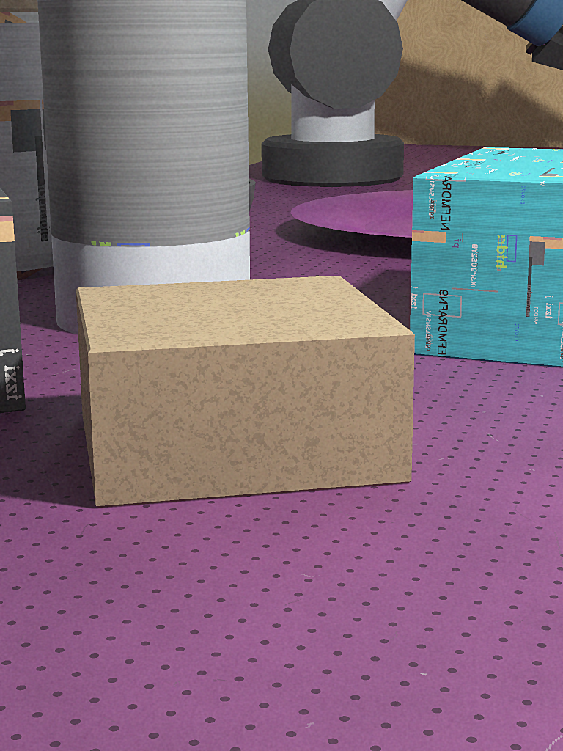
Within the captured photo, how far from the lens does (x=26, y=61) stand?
2.028 ft

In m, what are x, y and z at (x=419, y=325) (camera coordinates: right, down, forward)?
(0.055, -0.020, 0.488)

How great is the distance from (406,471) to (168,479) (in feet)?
0.224

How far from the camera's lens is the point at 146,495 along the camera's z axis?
33.8cm

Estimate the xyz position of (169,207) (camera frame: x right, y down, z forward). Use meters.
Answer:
(-0.046, -0.069, 0.506)

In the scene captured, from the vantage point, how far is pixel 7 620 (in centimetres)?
27.3

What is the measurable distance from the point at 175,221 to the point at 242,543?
0.225 metres

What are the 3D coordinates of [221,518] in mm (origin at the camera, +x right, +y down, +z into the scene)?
(-16, 38, 329)

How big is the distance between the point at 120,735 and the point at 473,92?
3.989 ft

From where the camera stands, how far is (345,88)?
1009 millimetres

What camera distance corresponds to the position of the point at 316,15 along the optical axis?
3.247ft

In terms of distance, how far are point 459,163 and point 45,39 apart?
179 millimetres

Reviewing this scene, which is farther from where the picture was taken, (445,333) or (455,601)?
(445,333)

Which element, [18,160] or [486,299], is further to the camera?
[18,160]

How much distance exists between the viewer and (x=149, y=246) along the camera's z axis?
508mm

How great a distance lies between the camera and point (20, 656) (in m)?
0.258

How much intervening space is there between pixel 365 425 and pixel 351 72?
2.335 ft

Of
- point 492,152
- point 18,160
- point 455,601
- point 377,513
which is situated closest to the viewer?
point 455,601

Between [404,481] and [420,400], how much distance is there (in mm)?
84

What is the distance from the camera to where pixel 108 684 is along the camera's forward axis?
0.246 m

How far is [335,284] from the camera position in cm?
40.5

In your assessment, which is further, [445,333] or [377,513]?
[445,333]

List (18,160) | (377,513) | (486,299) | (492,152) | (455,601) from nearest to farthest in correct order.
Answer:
(455,601), (377,513), (486,299), (492,152), (18,160)
